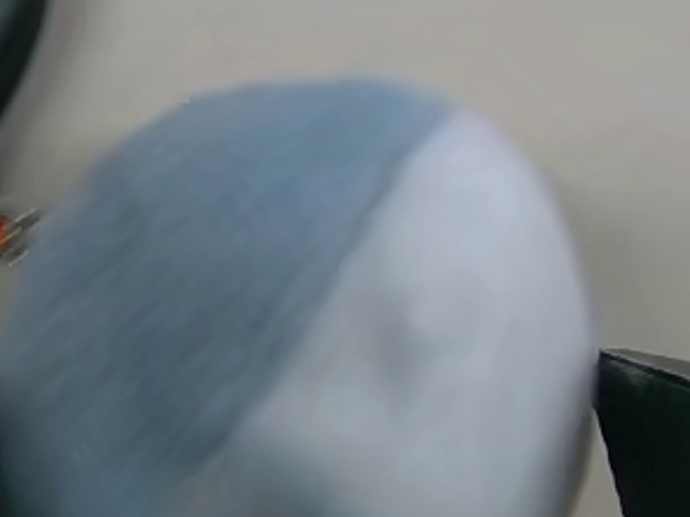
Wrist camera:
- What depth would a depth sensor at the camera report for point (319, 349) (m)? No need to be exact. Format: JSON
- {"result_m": 0.09}
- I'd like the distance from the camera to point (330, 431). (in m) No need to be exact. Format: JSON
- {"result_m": 0.08}
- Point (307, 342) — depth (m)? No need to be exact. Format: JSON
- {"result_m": 0.09}
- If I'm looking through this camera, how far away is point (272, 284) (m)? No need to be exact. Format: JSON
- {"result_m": 0.09}
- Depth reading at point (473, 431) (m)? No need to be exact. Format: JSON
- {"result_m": 0.09}
